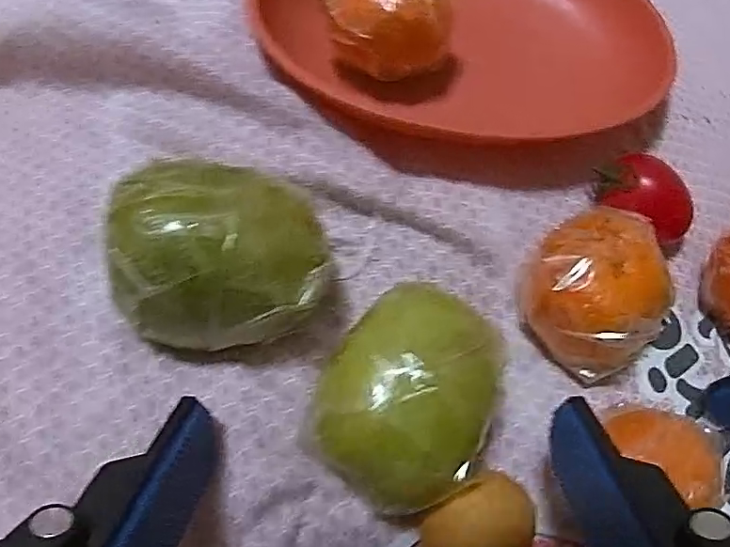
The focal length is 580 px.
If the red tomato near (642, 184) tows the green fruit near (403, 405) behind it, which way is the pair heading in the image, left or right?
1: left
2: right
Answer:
2: right
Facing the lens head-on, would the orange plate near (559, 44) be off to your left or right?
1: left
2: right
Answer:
1: left
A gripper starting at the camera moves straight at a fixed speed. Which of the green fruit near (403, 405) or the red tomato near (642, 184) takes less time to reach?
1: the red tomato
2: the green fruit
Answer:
2: the green fruit
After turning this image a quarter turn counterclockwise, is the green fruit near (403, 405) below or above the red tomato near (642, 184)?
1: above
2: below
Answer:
2: below
